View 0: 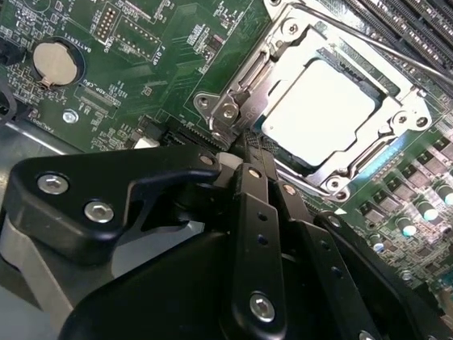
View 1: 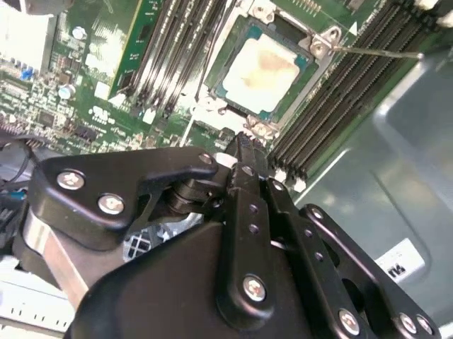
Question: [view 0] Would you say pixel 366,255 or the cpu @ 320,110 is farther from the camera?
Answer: The cpu @ 320,110

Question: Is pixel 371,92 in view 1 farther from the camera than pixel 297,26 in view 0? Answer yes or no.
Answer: Yes

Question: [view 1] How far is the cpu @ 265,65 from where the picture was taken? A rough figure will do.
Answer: 19 centimeters

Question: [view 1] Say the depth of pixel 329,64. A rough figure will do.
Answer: 19 centimeters

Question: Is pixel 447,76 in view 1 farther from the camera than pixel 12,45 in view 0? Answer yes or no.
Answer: Yes

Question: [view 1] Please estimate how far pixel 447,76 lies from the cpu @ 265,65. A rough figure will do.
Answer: 11 centimeters

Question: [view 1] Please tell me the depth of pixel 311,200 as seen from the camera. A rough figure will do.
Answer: 24 centimeters

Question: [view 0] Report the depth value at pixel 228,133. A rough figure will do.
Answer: 16 centimeters

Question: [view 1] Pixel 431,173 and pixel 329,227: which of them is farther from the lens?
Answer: Pixel 431,173

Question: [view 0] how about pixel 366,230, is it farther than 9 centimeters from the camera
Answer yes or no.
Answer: Yes

